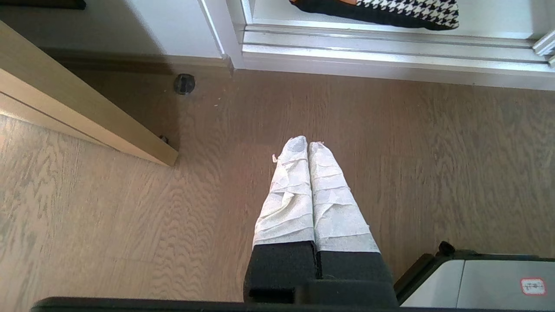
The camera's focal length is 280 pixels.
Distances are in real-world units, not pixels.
From the spot at pixel (357, 66) to the spot at pixel (542, 150) it is 521mm.
The 3D distance between the spot at pixel (153, 270) and the spot at pixel (354, 134) comes to 621mm.
In camera coordinates, the spot at pixel (175, 203) has a depth of 732mm.
From where the picture was taken, the spot at pixel (408, 263) is about 666mm away.
From the lens, the spot at pixel (153, 270) is about 694mm away.
